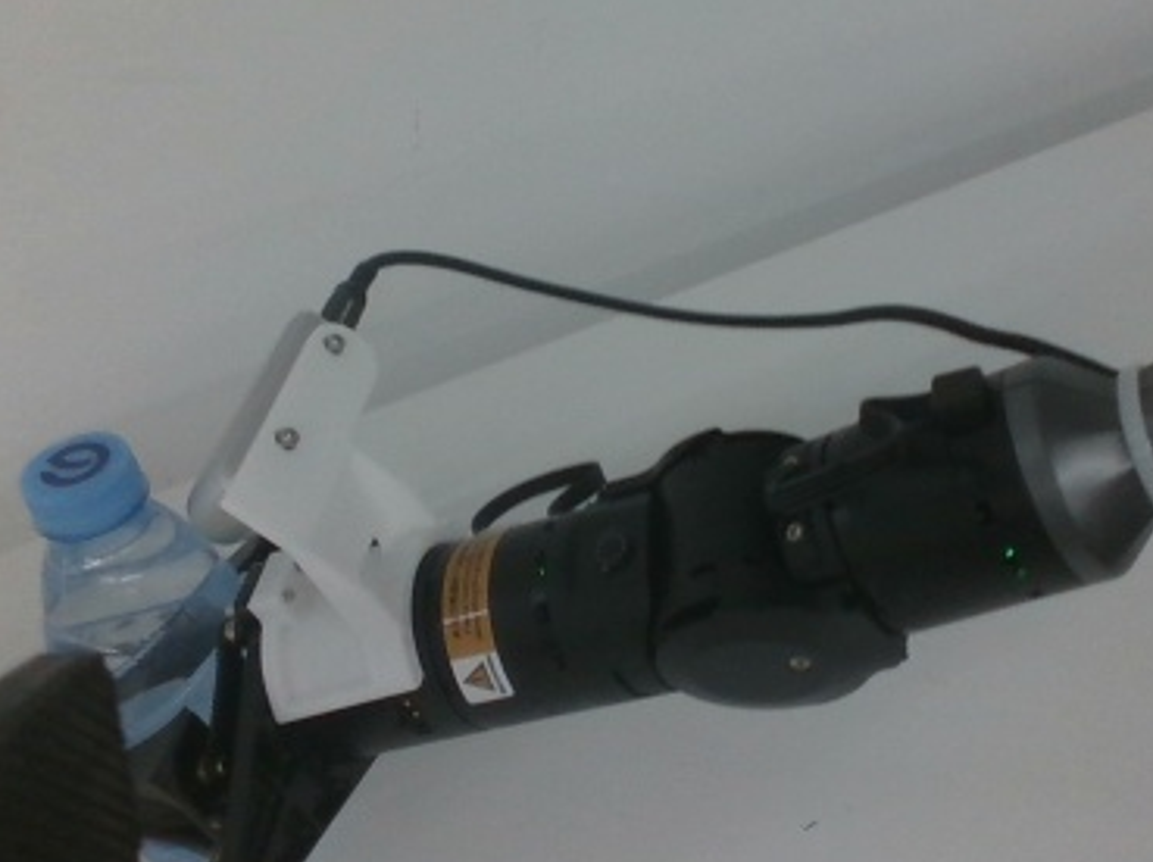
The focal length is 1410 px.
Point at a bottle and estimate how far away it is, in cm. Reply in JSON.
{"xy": [139, 582], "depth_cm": 39.3}
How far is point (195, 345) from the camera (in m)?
0.69
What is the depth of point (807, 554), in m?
0.35
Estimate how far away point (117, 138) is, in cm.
61.2
